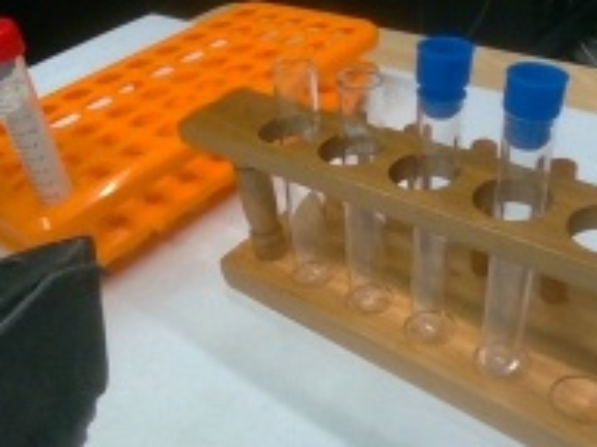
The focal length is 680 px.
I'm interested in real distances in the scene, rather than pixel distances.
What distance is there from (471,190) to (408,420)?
0.299 feet

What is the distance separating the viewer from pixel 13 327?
7.1cm

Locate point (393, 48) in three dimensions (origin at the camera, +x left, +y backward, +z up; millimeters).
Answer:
(-79, -553, 145)

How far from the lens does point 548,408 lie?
21.3 cm

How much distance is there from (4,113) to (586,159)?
0.276m

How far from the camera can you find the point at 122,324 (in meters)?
0.309

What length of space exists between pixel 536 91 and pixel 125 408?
194 mm

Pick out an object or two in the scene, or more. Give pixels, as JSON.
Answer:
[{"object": "wooden rack", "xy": [530, 305]}]

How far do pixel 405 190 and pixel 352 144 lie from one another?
3.4 cm

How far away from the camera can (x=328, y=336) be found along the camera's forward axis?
27.6 centimetres

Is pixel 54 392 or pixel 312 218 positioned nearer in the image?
pixel 54 392

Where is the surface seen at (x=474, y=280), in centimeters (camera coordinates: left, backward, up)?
(-7.1, -26.7, -2.3)

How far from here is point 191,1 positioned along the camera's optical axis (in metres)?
1.524

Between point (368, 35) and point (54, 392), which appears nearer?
point (54, 392)

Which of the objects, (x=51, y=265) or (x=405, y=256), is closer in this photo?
(x=51, y=265)

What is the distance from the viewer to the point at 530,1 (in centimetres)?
154.4

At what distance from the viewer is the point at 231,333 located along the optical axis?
291 mm

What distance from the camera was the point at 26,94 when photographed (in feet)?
0.916
